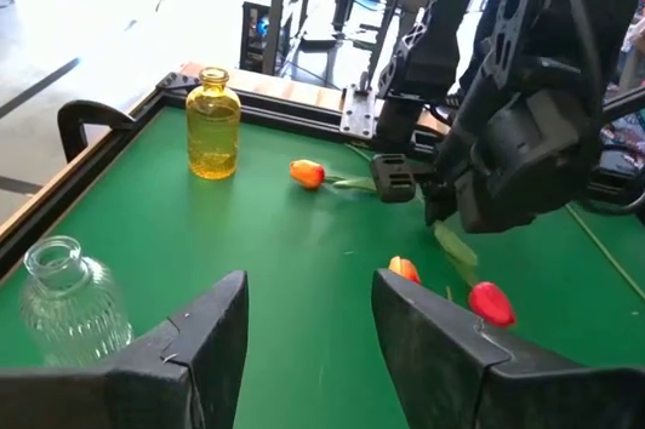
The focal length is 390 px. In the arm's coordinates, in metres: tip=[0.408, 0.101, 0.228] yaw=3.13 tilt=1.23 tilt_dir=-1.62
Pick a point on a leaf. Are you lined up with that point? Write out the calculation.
Leaf: at (457, 249)
Going straight down, the gripper lands: below the image
Error right in the image ≈ 0.224 m
Error up in the image ≈ 0.254 m
Image right, in the arm's axes = (cos(yaw), sin(yaw)) = (cos(3.13), sin(3.13)) = (-1.000, 0.012)
Image up, in the arm's axes = (-sin(yaw), cos(yaw)) = (-0.012, -1.000)
Move = error right * image right + error up * image up = 0.224 * (-1.000, 0.012) + 0.254 * (-0.012, -1.000) = (-0.227, -0.251) m
New position = tip + move = (0.408, 0.101) + (-0.227, -0.251) = (0.181, -0.150) m
Distance to move = sqrt((-0.227)^2 + (-0.251)^2) = 0.338 m
Lined up (within 0.02 m)? 0.338 >= 0.02, so no
